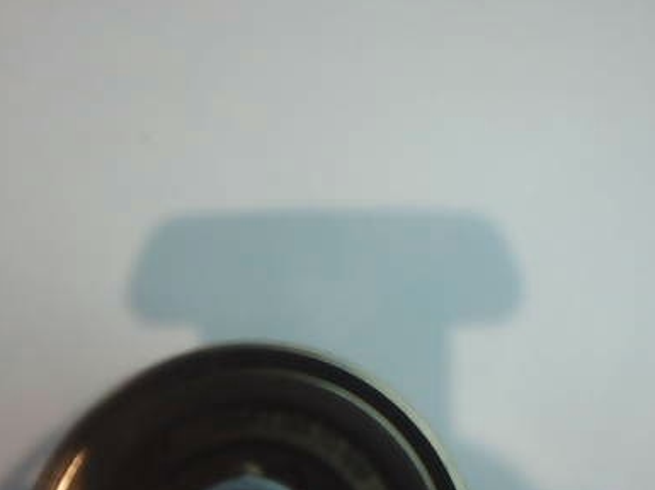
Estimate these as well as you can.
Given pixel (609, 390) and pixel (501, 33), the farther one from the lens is pixel (501, 33).
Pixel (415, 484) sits 88 millimetres from the camera.
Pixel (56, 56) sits 187 millimetres from the camera.
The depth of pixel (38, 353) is 167 millimetres.
